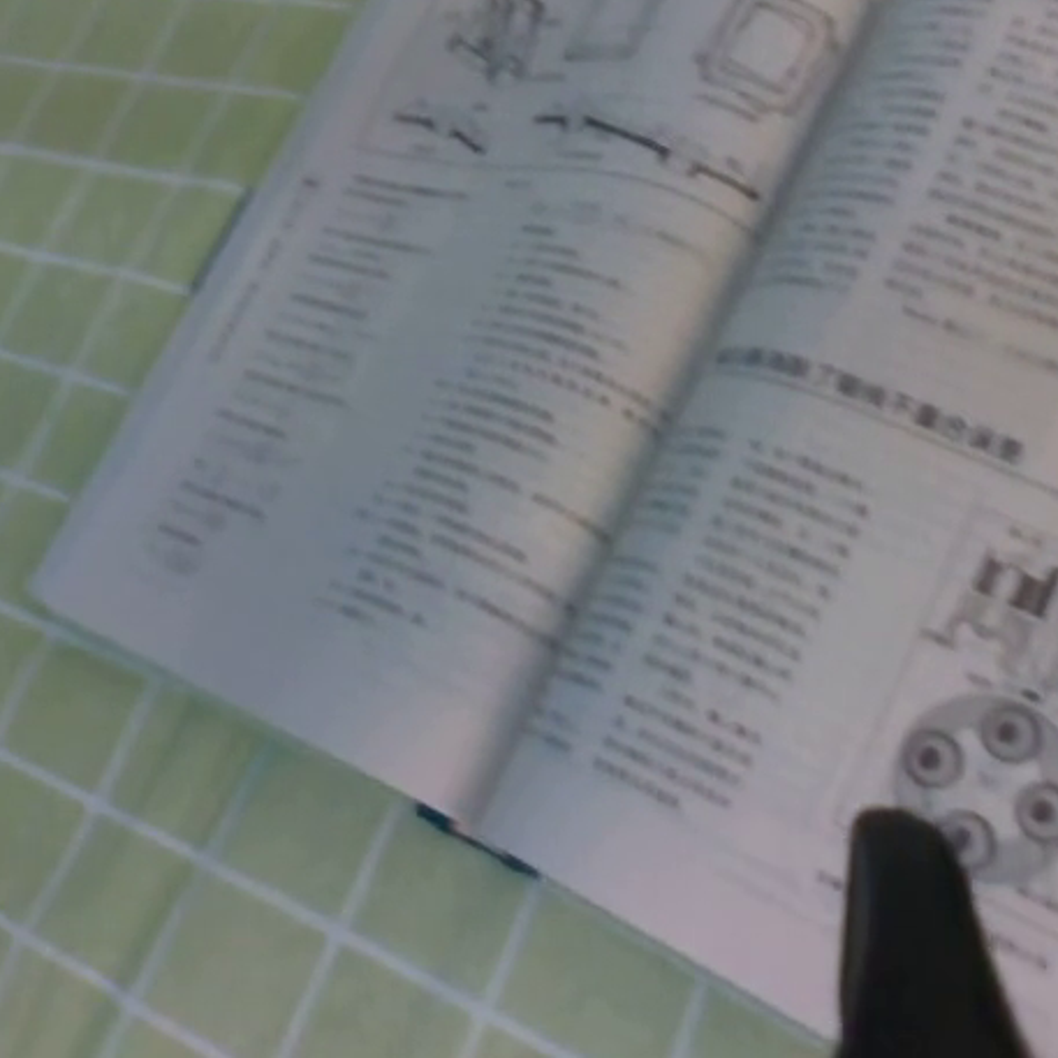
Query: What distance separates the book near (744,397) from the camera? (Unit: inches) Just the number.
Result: 13
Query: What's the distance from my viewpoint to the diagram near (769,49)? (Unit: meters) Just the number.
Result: 0.39
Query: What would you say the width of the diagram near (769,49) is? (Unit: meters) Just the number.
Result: 0.03
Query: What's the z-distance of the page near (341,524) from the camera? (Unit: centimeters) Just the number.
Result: 38
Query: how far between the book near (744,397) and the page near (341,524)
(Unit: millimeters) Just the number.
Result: 116
